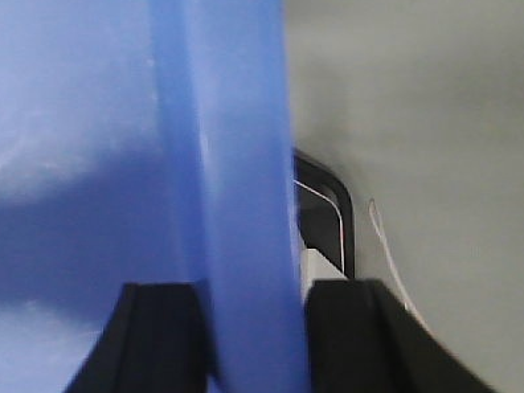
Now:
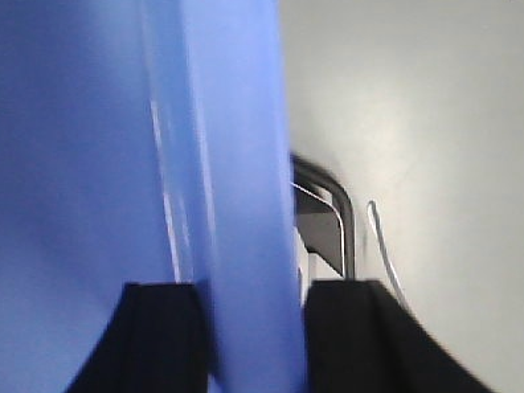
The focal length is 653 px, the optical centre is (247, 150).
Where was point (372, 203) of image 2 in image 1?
[372, 201]
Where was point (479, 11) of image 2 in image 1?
[478, 5]
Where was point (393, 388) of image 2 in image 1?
on the gripper
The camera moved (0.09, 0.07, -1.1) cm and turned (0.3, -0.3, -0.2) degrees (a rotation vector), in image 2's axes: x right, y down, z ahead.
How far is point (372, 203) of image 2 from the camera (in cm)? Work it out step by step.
Match in image 1: (372, 201)
Lens distortion: small
With the camera's turn undone = (372, 201) rotated by (-0.3, 0.3, 0.2) degrees = (375, 205)
Disparity in x = 375 - 372 = 3 px, too small to triangulate
Depth by eye ≈ 100.1 cm
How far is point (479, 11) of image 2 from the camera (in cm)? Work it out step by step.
Match in image 1: (478, 5)
Lens distortion: small
With the camera's turn undone = (478, 5) rotated by (-0.3, 0.3, 0.2) degrees = (482, 9)
Disparity in x = 482 - 479 = 3 px, too small to triangulate
Depth by eye ≈ 94.6 cm
